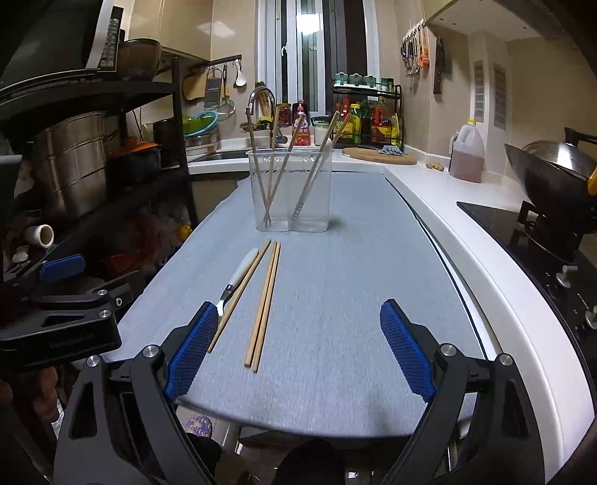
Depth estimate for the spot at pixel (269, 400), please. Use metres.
Around 0.169 m.
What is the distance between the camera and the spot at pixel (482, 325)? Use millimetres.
Estimated at 209 mm.
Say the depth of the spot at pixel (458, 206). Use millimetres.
428 mm, roughly.
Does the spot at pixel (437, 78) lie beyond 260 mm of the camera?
Yes.
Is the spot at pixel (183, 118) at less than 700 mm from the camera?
No.
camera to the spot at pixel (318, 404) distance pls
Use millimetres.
Somewhere near 166 mm.
